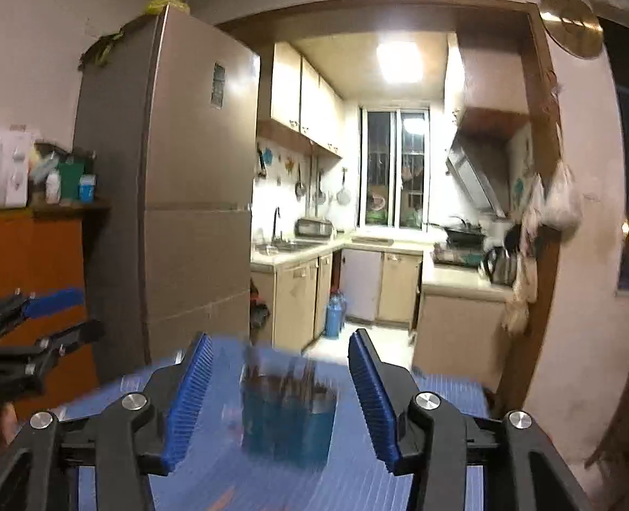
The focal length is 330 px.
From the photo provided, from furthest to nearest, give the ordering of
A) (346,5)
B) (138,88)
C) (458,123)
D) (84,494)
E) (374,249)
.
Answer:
1. (374,249)
2. (458,123)
3. (346,5)
4. (138,88)
5. (84,494)

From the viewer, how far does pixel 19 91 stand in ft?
2.550

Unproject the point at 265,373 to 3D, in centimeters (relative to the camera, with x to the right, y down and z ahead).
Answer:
(-7.4, 18.5, 49.3)

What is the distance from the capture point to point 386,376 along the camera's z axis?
93mm

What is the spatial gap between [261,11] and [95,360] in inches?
72.41

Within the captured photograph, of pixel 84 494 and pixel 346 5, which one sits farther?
pixel 346 5

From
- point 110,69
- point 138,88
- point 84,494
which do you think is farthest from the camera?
point 110,69

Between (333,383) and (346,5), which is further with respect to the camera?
(346,5)

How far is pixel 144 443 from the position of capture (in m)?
0.063

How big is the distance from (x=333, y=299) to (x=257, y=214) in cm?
99.4

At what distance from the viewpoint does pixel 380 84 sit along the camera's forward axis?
2840 millimetres

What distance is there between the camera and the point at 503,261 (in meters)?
1.511

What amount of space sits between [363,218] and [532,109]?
249.7 cm

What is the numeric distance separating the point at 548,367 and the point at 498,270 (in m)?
0.584

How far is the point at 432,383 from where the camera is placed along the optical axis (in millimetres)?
733

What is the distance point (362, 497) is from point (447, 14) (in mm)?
1735

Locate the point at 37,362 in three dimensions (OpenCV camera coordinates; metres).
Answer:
(-0.170, 0.069, 0.145)

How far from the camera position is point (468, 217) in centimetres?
305.2

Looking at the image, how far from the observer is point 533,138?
4.064 ft

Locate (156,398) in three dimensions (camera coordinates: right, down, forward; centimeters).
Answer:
(-4.3, 4.0, 7.8)

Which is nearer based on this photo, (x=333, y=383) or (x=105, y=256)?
(x=333, y=383)

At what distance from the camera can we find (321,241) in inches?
120.62

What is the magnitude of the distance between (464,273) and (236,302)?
127.8 cm
